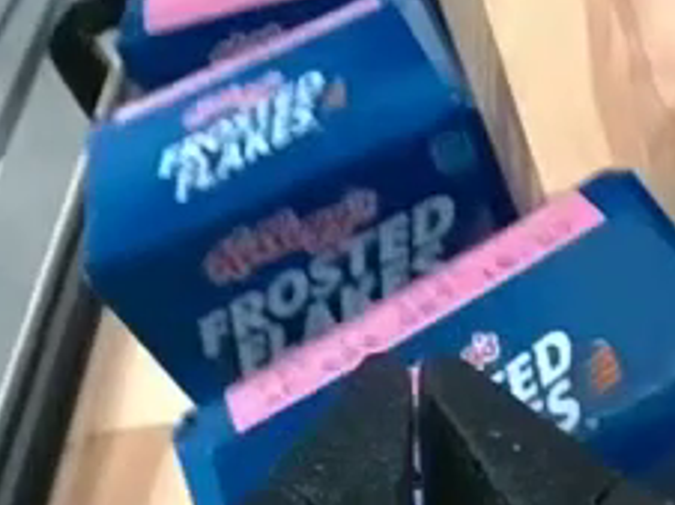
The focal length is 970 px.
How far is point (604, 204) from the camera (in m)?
0.13
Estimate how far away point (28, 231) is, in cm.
200.8
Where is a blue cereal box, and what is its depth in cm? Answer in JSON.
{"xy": [294, 174], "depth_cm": 15.9}
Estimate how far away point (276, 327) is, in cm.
17.6
